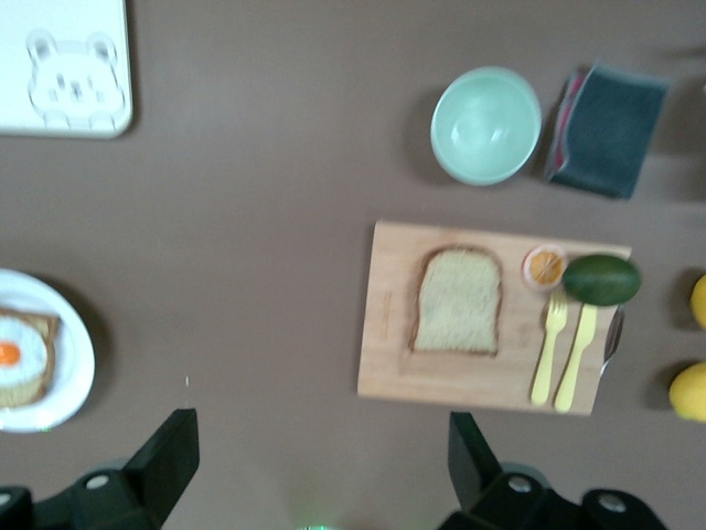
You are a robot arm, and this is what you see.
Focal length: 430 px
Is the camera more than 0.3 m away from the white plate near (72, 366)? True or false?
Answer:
true
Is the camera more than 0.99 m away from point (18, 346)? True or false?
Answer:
false
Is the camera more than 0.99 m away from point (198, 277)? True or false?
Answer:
false
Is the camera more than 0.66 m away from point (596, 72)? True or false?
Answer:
false
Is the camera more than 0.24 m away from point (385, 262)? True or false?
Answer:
true
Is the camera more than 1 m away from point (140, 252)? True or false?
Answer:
false
